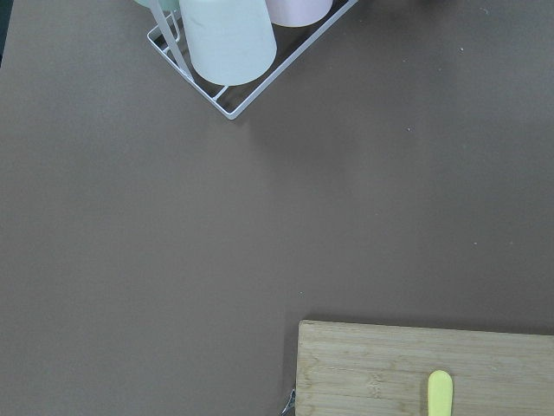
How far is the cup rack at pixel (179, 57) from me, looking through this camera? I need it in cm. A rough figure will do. The camera sees the cup rack at pixel (179, 57) at a depth of 39 cm.
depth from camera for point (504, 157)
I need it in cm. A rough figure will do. The estimated depth of point (504, 157) from the camera is 42 cm.
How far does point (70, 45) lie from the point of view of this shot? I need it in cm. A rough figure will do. The scene depth at point (70, 45) is 45 cm.
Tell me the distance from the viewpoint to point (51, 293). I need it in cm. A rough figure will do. Point (51, 293) lies at roughly 40 cm from the camera.
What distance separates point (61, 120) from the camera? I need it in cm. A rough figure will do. Measured from the camera, point (61, 120) is 43 cm away.
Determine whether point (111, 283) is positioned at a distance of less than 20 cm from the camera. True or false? false
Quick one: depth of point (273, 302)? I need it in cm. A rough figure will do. Point (273, 302) lies at roughly 40 cm from the camera.
